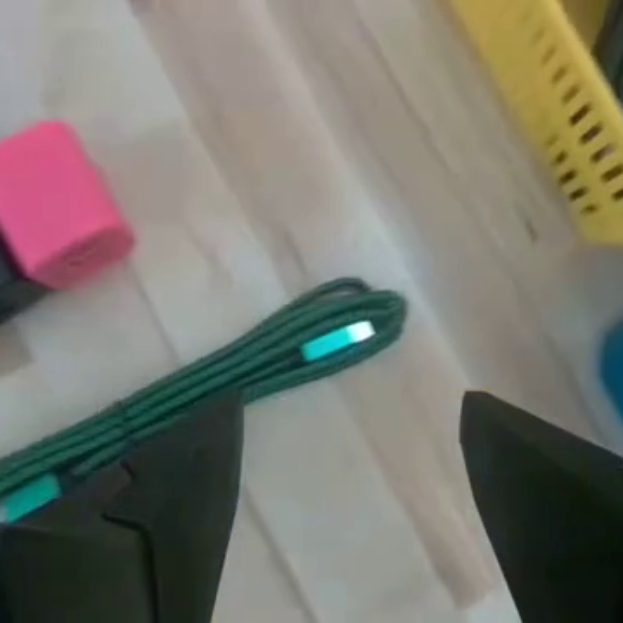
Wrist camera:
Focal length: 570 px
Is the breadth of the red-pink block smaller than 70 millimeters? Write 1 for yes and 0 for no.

1

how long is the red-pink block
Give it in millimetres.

47 millimeters

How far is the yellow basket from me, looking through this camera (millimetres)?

183 millimeters

